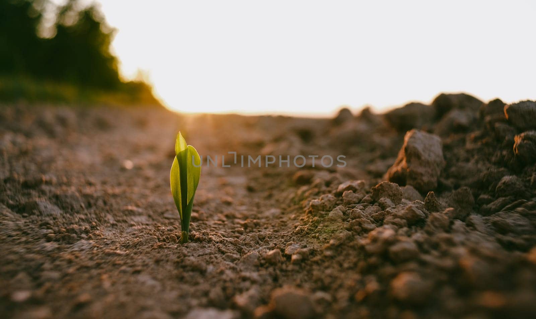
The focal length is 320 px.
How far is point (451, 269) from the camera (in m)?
0.136
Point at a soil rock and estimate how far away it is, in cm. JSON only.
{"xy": [418, 161], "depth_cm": 23.8}
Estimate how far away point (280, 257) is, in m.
0.180
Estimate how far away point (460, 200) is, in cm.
20.1
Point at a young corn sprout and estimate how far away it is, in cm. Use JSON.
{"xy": [184, 182], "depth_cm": 19.1}
